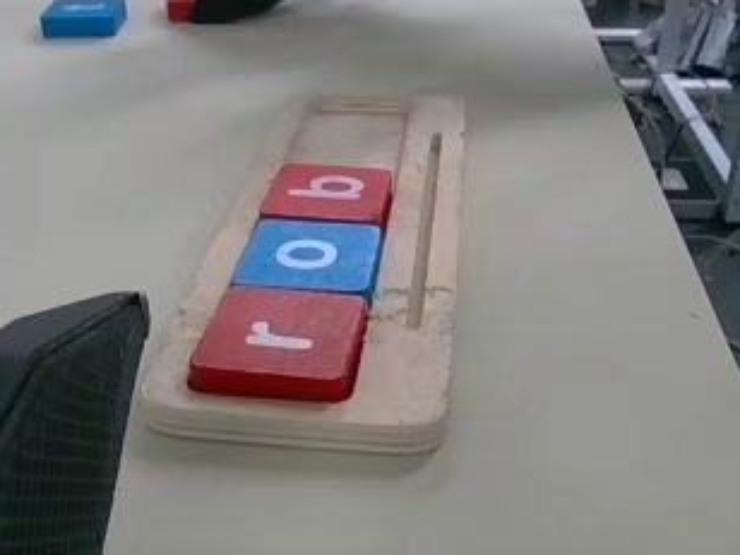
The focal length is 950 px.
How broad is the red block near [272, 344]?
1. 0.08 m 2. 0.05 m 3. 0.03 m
3
